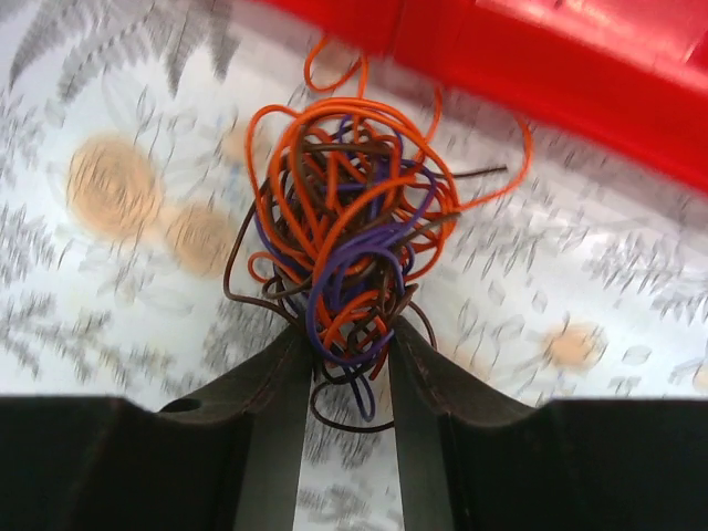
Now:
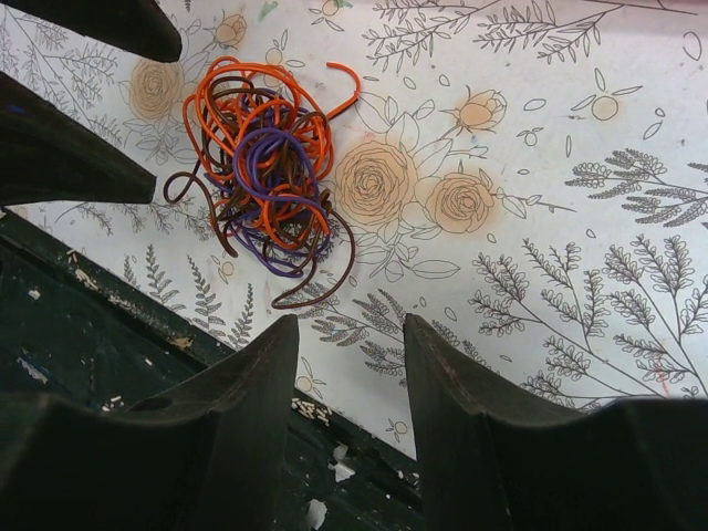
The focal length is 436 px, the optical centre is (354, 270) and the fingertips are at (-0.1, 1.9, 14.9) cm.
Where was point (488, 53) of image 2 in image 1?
[598, 285]
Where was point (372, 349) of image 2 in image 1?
out of view
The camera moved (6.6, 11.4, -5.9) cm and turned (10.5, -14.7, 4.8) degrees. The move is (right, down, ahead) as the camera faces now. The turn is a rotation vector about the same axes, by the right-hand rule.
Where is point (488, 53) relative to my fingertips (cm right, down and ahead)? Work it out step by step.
Match in image 1: (598, 285)
Lens distortion: small
Without the rotation = (598, 285) rotated by (-10.5, 14.7, -4.8) degrees = (787, 348)
Disparity in x = 787 - 488 = 299 px
Pixels from centre = 787 - 354 = 433 px
Depth = (focal length × move right - pixels from centre × move ahead) / disparity = (436 × 6.6 - 433 × (-5.9)) / 299 = (2877.6 - (-2554.7)) / 299 = 5432.3 / 299 = 18.2 cm
Right of the camera = (x - centre x) × depth / focal length = (488 - 354) × 18.2 / 436 = 5.6 cm
Down from the camera = (y - centre y) × depth / focal length = (53 - 270) × 18.2 / 436 = -9.1 cm
Offset = (right, down, depth) - fingertips = (5.6, -9.1, 18.2) - (-0.1, 1.9, 14.9) = (5.7, -11.0, 3.3) cm
Between the fingers? no
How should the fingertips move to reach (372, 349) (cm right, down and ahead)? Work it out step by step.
Match in image 1: out of view, so can't triangulate
Depth by eye ≈ 20.4 cm
Right of the camera = (x - centre x) × depth / focal length = (372 - 354) × 20.4 / 436 = 0.8 cm
Down from the camera = (y - centre y) × depth / focal length = (349 - 270) × 20.4 / 436 = 3.7 cm
Offset = (right, down, depth) - fingertips = (0.8, 3.7, 20.4) - (-0.1, 1.9, 14.9) = (0.9, 1.8, 5.5) cm
Between the fingers? no
